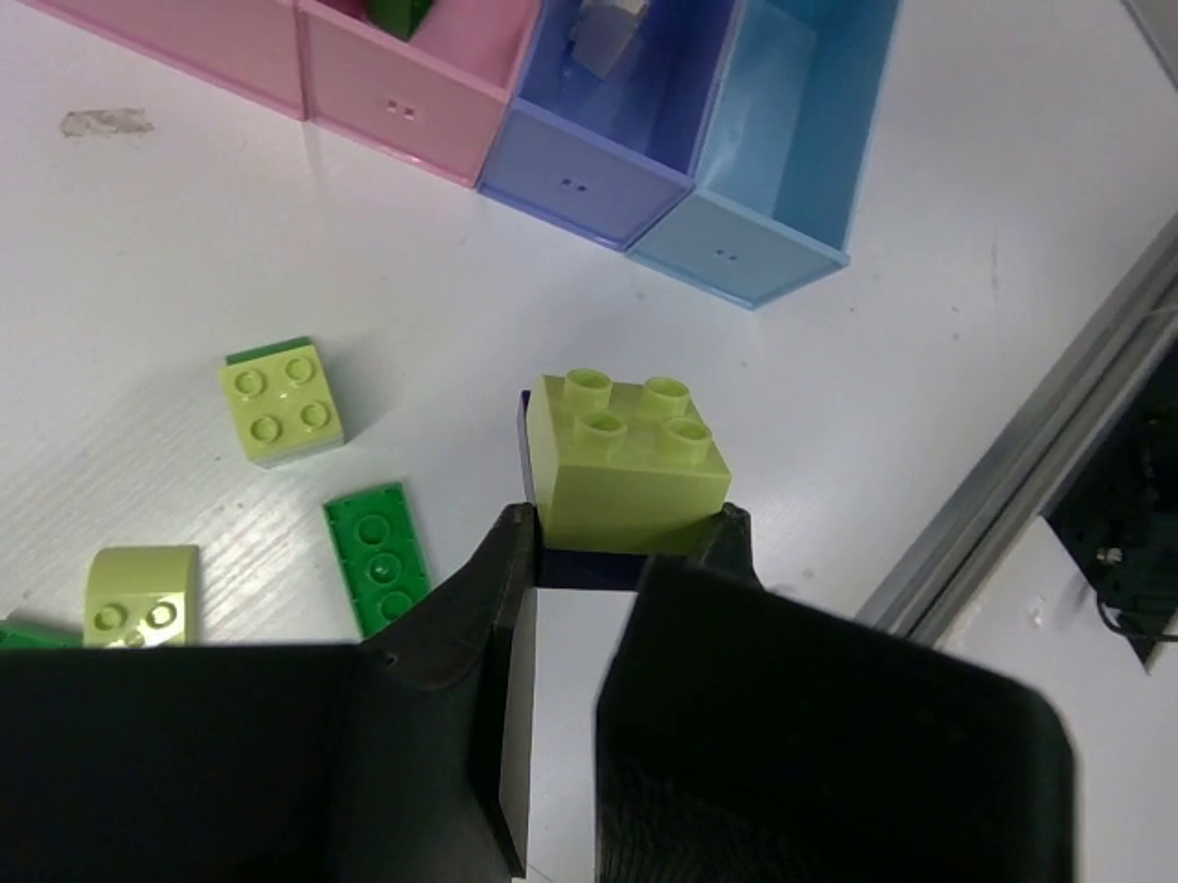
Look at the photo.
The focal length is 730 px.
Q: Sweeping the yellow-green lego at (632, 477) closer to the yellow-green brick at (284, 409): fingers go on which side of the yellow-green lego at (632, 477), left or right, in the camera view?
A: right
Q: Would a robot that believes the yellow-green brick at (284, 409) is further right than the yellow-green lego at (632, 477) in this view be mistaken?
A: yes
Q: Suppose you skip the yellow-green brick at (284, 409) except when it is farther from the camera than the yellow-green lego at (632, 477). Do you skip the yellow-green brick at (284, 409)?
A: no
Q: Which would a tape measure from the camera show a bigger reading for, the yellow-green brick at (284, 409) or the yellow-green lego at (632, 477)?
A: the yellow-green brick
